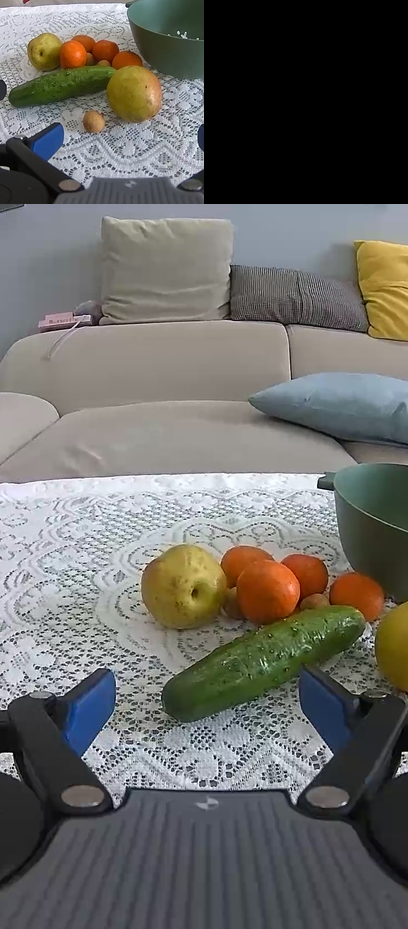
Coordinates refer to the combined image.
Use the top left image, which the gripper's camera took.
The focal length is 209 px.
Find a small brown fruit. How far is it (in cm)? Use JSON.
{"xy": [93, 121], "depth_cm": 22.6}
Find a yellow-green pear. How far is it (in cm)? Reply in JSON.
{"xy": [44, 51], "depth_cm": 30.1}
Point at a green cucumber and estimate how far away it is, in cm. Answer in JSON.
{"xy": [64, 85], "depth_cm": 26.0}
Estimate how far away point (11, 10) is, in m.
0.645
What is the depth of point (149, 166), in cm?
20.1
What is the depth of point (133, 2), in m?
0.349
